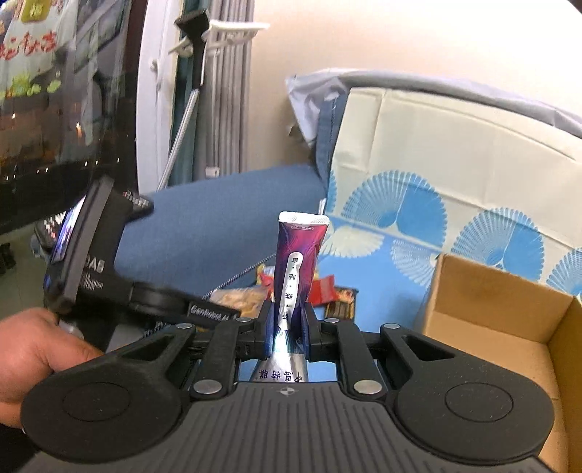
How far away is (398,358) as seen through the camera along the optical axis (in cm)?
7.0

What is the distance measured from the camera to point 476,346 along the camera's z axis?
1.050 ft

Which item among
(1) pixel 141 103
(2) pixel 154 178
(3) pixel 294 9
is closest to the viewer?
(3) pixel 294 9

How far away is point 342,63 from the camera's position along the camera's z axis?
30.68 inches

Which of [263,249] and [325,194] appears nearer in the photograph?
[263,249]

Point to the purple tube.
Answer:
[297, 262]

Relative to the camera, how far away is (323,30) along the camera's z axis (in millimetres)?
763

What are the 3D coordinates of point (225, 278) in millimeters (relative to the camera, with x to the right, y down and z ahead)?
(-101, 55, 429)

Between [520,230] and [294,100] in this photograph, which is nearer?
[520,230]

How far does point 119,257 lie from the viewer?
269 millimetres

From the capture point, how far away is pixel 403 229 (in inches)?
25.53

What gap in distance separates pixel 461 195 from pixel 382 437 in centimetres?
67.9

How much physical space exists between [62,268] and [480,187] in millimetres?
747

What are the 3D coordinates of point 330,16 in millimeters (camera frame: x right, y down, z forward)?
(156, -831, 725)

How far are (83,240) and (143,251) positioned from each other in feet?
0.578

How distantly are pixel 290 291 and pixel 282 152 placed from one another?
96.0 cm

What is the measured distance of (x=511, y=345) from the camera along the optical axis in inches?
12.15

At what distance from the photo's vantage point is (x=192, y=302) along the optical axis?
171 millimetres
